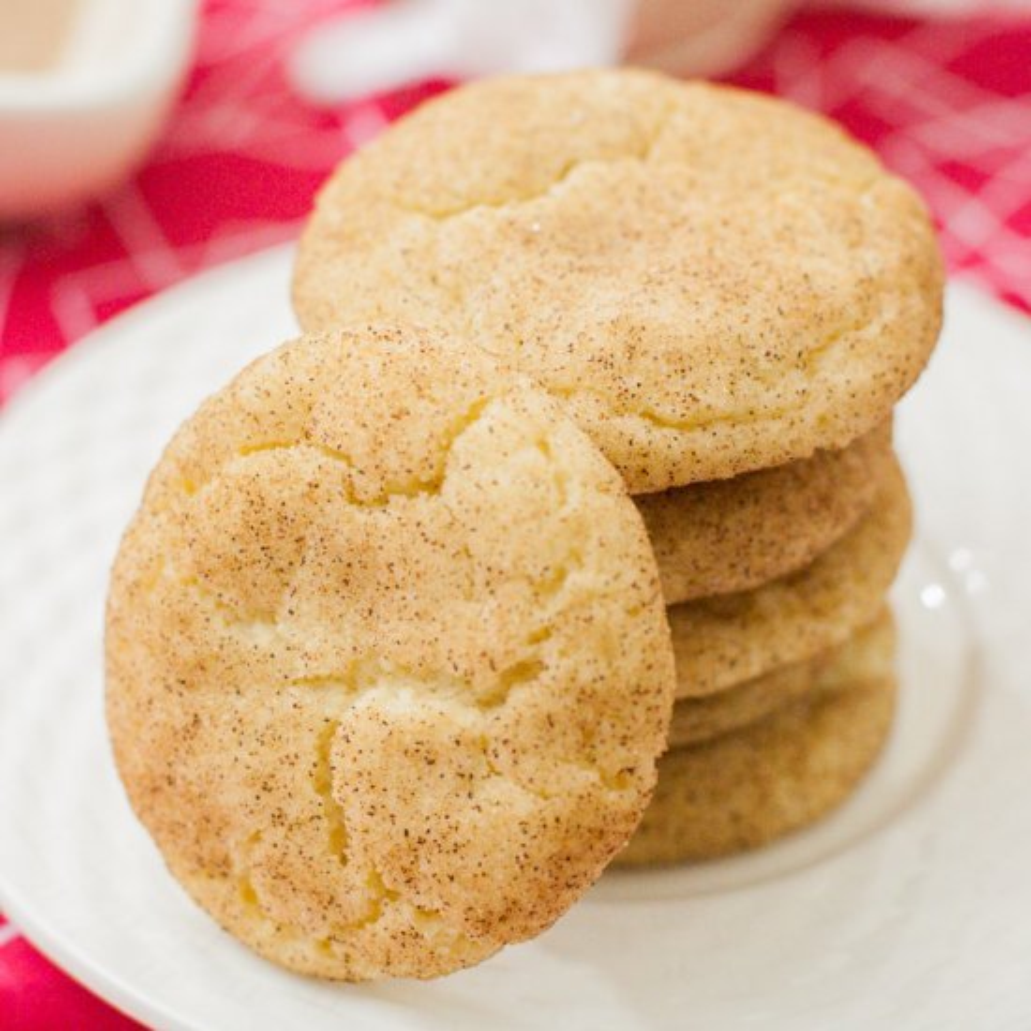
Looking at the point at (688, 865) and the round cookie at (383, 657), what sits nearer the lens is the round cookie at (383, 657).
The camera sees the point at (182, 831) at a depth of 30 centimetres.
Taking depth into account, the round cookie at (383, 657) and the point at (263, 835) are 3 centimetres apart.
